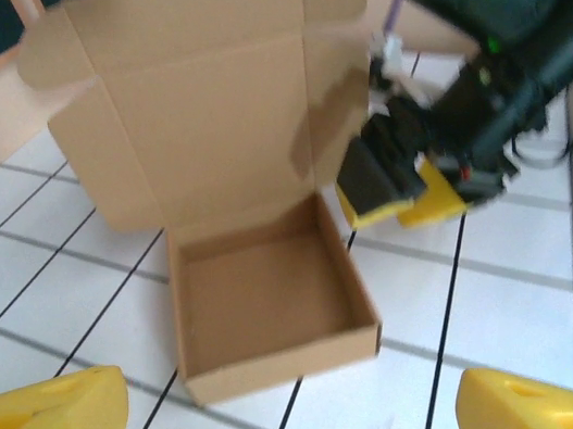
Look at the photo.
| the box near x=266, y=286 depth from viewpoint | 40.0 centimetres |
| point x=377, y=17 vs point x=183, y=118 closest | point x=183, y=118 |
| point x=315, y=212/point x=359, y=116 closer to camera | point x=359, y=116 |
| point x=229, y=151 z distance from camera | 35.6 centimetres |
| point x=473, y=324 depth (from camera) | 35.0 centimetres |
